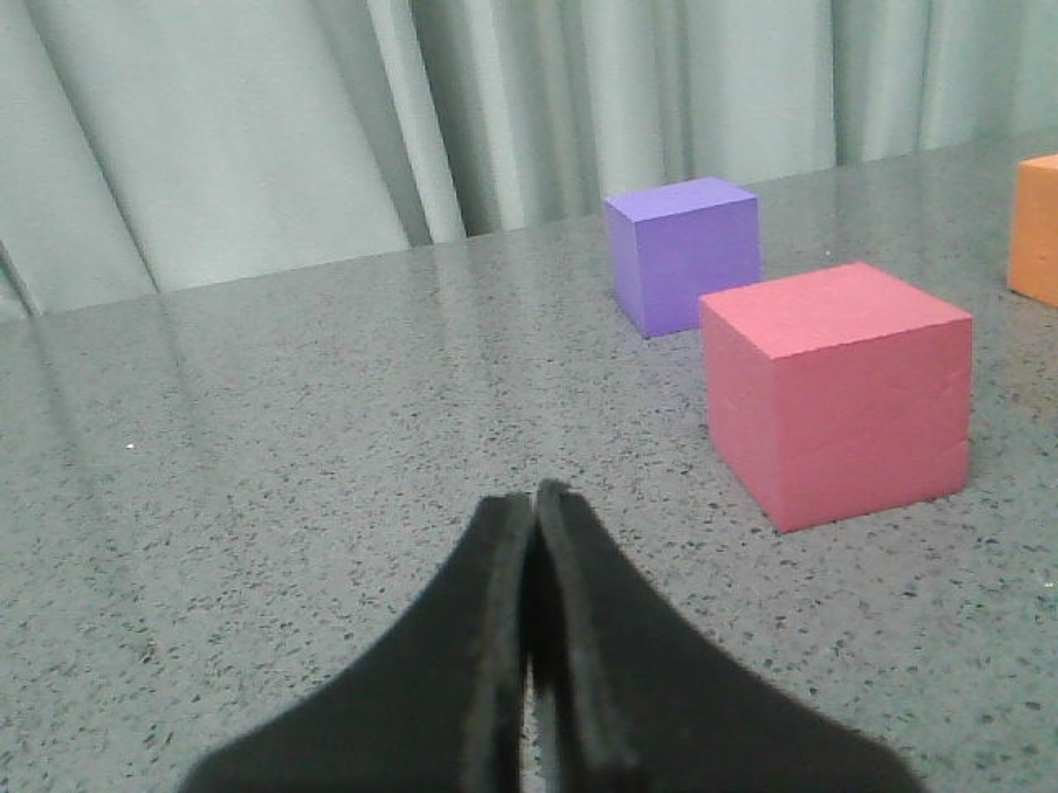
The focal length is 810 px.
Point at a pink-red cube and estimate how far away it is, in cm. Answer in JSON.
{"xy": [838, 364], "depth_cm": 22.6}
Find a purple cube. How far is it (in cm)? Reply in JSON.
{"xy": [685, 240], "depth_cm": 38.1}
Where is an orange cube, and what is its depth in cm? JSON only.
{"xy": [1034, 238], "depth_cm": 35.9}
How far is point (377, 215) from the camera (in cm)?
62.9
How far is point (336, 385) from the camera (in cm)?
40.7
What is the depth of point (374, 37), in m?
0.597
